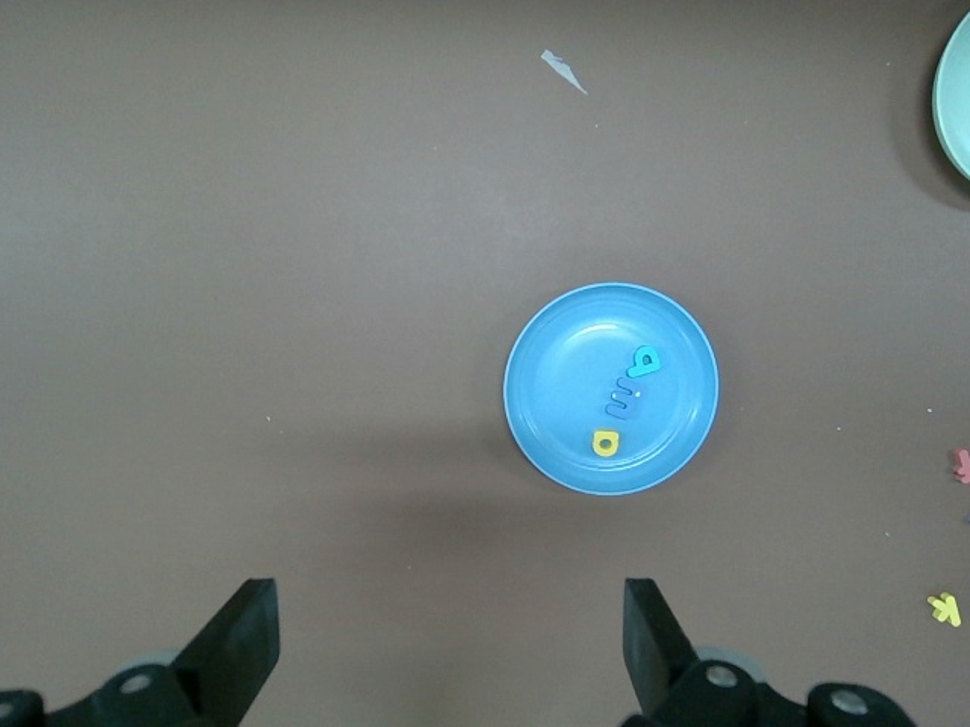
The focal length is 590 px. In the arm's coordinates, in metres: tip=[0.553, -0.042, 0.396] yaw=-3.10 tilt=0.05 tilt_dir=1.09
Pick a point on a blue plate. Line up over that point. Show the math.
Blue plate: at (611, 371)
Going straight down, the gripper lands at: (490, 379)
Offset right in the image ≈ 0.114 m
Offset up in the image ≈ 0.007 m
Image right, in the arm's axes = (cos(yaw), sin(yaw)) = (cos(-3.10), sin(-3.10)) = (-0.999, -0.042)
Image up, in the arm's axes = (-sin(yaw), cos(yaw)) = (0.042, -0.999)
Move = offset right * image right + offset up * image up = 0.114 * (-0.999, -0.042) + 0.007 * (0.042, -0.999) = (-0.114, -0.012) m
New position = tip + move = (0.553, -0.042) + (-0.114, -0.012) = (0.439, -0.054) m
Length of the move = sqrt((-0.114)^2 + (-0.012)^2) = 0.115 m
Lined up already (within 0.02 m)? 0.115 >= 0.02, so no
